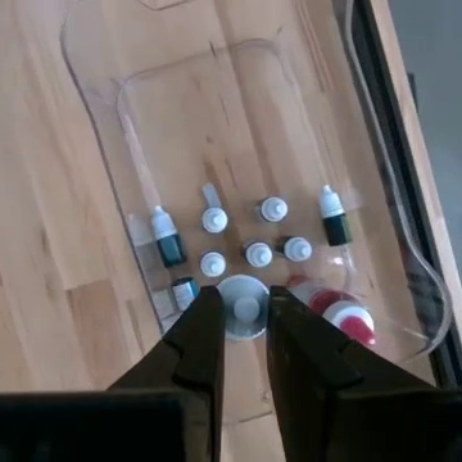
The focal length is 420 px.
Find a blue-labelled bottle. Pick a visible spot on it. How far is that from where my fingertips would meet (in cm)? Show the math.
Where the fingertips would meet: pixel (248, 303), depth ≈ 10.9 cm
Blue-labelled bottle: pixel (167, 238), depth ≈ 31.6 cm
Ahead = object depth - fingertip depth = 31.6 - 10.9 = 20.7 cm
Right of the fingertips ≈ -4.1 cm
Down from the fingertips ≈ -1.4 cm
Total distance = √(ahead² + right² + down²) = √(20.7² + (-4.1)² + (-1.4)²) = 21.1 cm
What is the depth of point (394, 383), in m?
0.059
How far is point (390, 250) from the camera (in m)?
0.348
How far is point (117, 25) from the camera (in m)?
0.329
